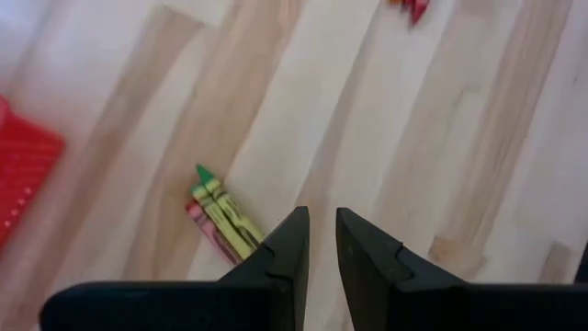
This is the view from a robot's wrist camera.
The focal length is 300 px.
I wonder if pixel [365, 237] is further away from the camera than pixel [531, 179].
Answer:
No
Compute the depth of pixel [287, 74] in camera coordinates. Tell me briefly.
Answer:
The depth at pixel [287, 74] is 18.6 cm.
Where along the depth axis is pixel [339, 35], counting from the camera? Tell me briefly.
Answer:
From the lens, pixel [339, 35] is about 18.9 cm away.
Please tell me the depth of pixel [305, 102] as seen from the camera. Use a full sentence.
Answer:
The estimated depth of pixel [305, 102] from the camera is 18.6 cm.
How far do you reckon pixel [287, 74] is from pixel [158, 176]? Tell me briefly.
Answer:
The estimated distance from pixel [158, 176] to pixel [287, 74] is 10.0 cm.
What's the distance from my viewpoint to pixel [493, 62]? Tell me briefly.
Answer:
In camera coordinates, pixel [493, 62] has a depth of 19.4 cm.
